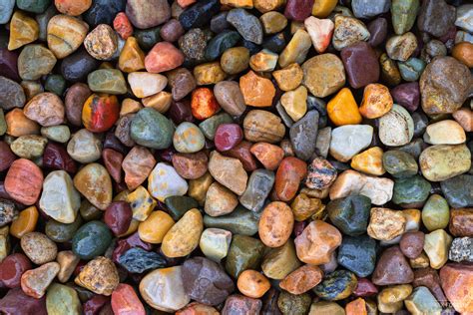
Q1. Edge to edge, how wide is the green pebble at [235, 221]?
A1. 0.8 inches

Q2. Would a 2 inches slot accommodate the yellow pebble at [343, 109] widthwise? Yes or no?
A2. Yes

Q3. Distance of the green pebble at [235, 221] relative to the pebble at [314, 240]?
A3. 2.6 inches

Q4. Does the red pebble at [24, 181] measure wider than 0.73 inches across? Yes or no?
A4. Yes

Q5. How broad is the maroon pebble at [360, 64]?
A5. 1.0 inches

